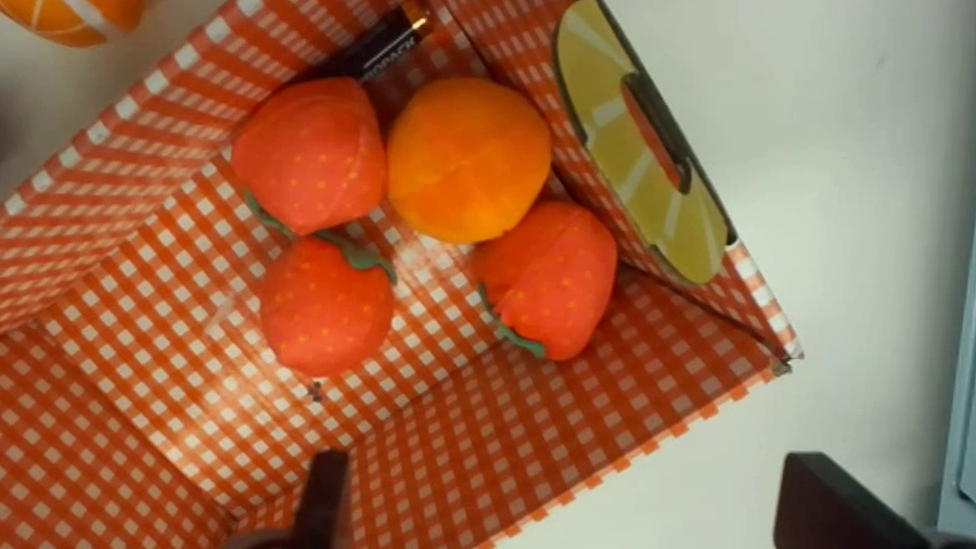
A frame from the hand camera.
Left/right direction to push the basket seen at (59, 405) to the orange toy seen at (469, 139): right.
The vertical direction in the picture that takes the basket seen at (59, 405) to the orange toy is up.
